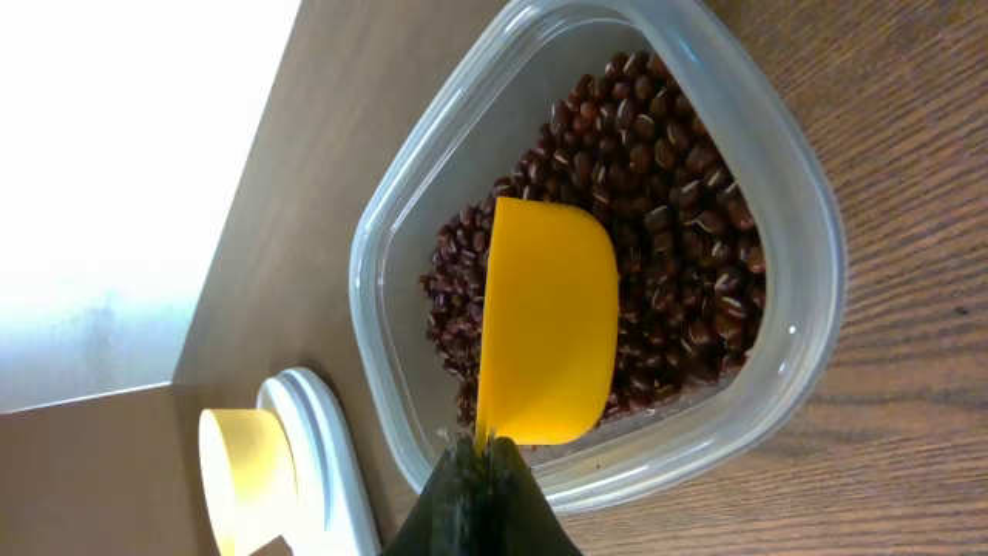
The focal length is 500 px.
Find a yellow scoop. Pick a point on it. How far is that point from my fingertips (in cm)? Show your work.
Where the fingertips would meet: at (488, 461), depth ≈ 9.5 cm
Yellow scoop: at (550, 298), depth ≈ 11.8 cm
Ahead = object depth - fingertip depth = 11.8 - 9.5 = 2.3 cm
Right of the fingertips ≈ 1.4 cm
Down from the fingertips ≈ -3.0 cm
Total distance = sqrt(ahead^2 + right^2 + down^2) = sqrt(2.3^2 + 1.4^2 + (-3.0)^2) = 4.0 cm
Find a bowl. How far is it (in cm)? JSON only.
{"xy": [550, 39], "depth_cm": 12.6}
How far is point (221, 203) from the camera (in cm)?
61.6
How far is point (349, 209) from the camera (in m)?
0.37
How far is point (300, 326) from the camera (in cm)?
46.5
